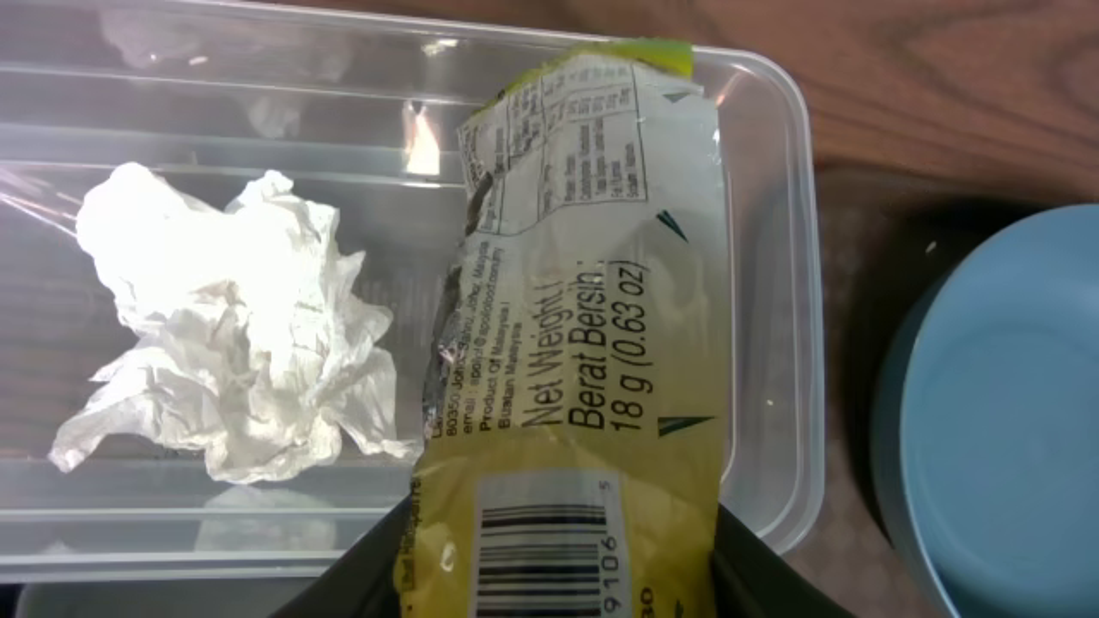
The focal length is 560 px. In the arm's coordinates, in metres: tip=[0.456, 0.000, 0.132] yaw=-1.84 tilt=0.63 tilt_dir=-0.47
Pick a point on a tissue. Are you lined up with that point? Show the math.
Tissue: at (224, 327)
Going straight down, the gripper lands at: (548, 507)
Offset right in the picture ≈ -0.093 m
Offset up in the picture ≈ 0.041 m
Picture right, in the arm's axes = (cos(yaw), sin(yaw)) = (cos(-1.84), sin(-1.84)) = (-0.266, -0.964)
Picture up, in the arm's axes = (-sin(yaw), cos(yaw)) = (0.964, -0.266)
Move = offset right × picture right + offset up × picture up = -0.093 × (-0.266, -0.964) + 0.041 × (0.964, -0.266) = (0.064, 0.079) m
New position = tip + move = (0.456, 0.000) + (0.064, 0.079) = (0.520, 0.079) m
Length of the move = √(0.064² + 0.079²) = 0.102 m
Lined up (within 0.02 m)? 0.102 ≥ 0.02, so no
